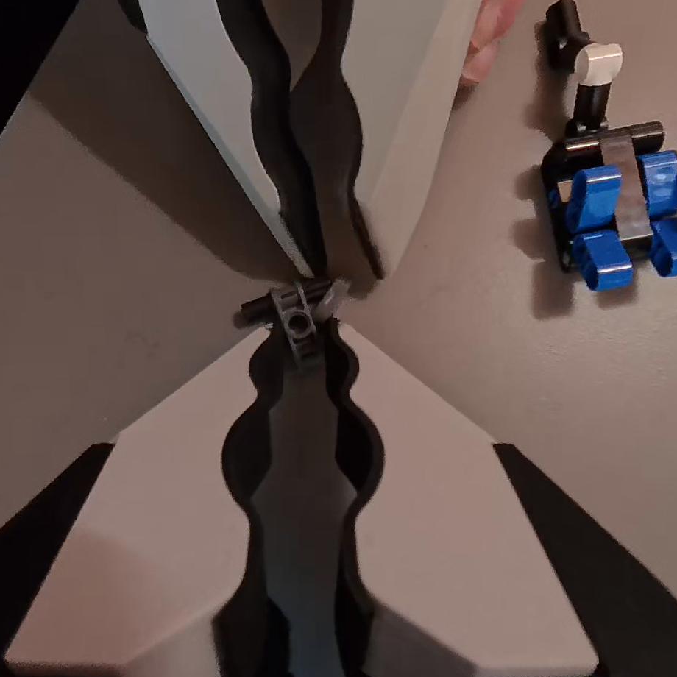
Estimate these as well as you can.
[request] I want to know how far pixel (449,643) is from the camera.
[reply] 64mm
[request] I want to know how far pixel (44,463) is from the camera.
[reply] 149mm
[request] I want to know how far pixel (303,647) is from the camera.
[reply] 144mm
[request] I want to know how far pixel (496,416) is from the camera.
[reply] 155mm
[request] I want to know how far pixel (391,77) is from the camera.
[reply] 115mm
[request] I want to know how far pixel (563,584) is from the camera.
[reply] 72mm
